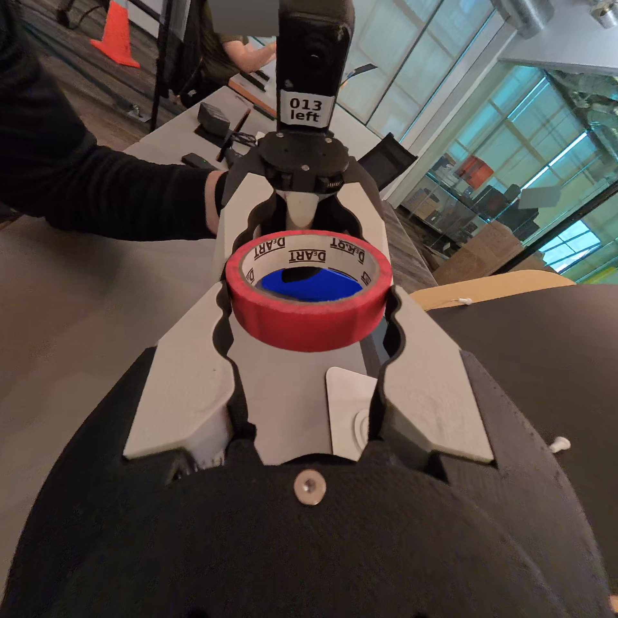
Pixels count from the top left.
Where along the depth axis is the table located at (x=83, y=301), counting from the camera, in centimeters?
Seen from the camera, the table located at (x=83, y=301) lies at a depth of 31.9 centimeters.
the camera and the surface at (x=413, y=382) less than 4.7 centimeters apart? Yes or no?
No.
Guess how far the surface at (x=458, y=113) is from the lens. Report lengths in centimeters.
The surface at (x=458, y=113) lies at roughly 420.6 centimeters from the camera.
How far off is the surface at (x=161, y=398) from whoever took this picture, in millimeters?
Seen from the camera, the surface at (x=161, y=398) lies at a depth of 71 millimeters.
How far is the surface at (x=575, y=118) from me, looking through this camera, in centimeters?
The distance from the camera to the surface at (x=575, y=118) is 418.9 centimeters.
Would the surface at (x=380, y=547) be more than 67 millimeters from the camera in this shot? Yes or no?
No.
